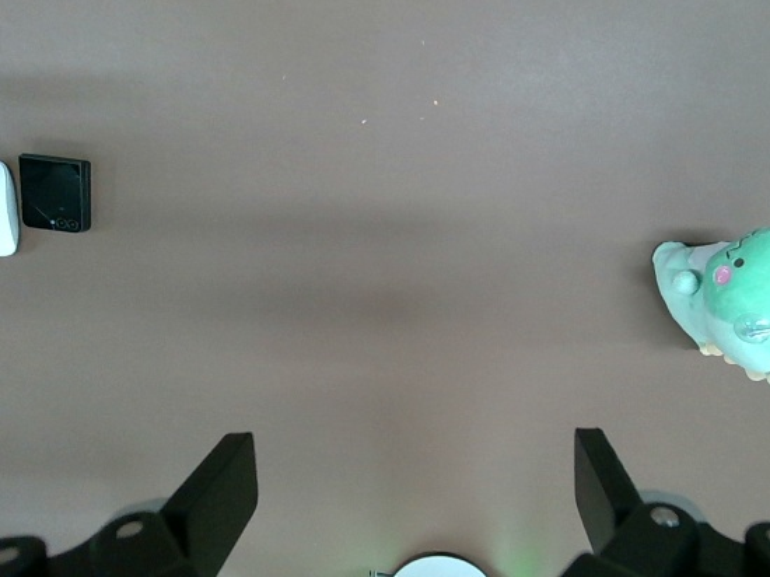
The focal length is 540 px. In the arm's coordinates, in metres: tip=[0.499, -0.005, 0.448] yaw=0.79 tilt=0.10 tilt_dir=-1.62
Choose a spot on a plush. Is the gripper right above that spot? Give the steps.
Plush: at (753, 297)
Going straight down, the gripper lands at: (467, 223)
Error right in the image ≈ 0.238 m
Error up in the image ≈ -0.036 m
Image right, in the arm's axes = (cos(yaw), sin(yaw)) = (cos(0.79), sin(0.79)) = (0.704, 0.710)
Image up, in the arm's axes = (-sin(yaw), cos(yaw)) = (-0.710, 0.704)
Move = error right × image right + error up × image up = 0.238 × (0.704, 0.710) + (-0.036) × (-0.710, 0.704) = (0.193, 0.144) m
New position = tip + move = (0.499, -0.005) + (0.193, 0.144) = (0.692, 0.139) m
Length of the move = √(0.193² + 0.144²) = 0.241 m
Lined up (within 0.02 m)? 0.241 ≥ 0.02, so no
